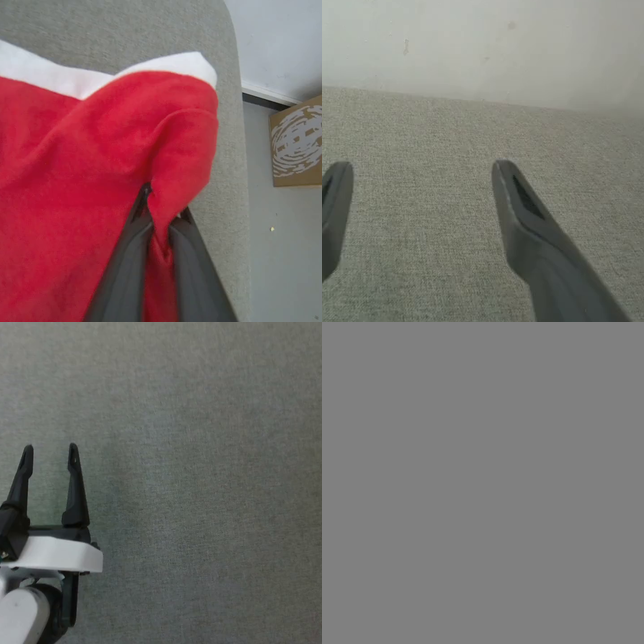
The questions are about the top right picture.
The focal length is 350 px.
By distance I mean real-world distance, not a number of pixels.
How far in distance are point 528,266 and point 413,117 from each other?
23.0cm

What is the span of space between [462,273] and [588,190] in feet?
0.42

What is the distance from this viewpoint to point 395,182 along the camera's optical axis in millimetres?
220

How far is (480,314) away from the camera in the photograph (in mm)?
172

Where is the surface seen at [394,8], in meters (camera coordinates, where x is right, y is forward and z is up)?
(-0.099, 0.381, 0.173)

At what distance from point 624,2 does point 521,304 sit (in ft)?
1.32

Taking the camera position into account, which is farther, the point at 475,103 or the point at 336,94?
the point at 475,103

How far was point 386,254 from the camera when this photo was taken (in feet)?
0.59

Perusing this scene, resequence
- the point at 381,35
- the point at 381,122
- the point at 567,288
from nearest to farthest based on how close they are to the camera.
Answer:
the point at 567,288
the point at 381,122
the point at 381,35

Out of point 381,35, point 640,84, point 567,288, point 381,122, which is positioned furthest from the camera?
point 640,84

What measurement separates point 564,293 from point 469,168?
0.19m

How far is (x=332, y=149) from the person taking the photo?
0.23m

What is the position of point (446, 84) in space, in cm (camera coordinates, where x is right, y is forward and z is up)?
(-4.9, 46.6, 10.2)

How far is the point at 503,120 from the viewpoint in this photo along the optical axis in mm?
334

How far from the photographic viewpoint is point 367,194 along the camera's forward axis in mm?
206

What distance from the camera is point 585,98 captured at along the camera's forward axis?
1.767ft

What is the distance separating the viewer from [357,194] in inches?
8.04

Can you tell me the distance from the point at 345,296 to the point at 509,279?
81 mm

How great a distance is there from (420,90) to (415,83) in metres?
0.01

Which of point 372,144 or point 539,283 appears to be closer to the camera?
point 539,283

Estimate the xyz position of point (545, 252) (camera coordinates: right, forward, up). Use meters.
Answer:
(0.012, 0.076, -0.018)

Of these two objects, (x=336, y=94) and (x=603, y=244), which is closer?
(x=603, y=244)

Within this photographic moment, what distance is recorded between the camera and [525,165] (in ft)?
0.91
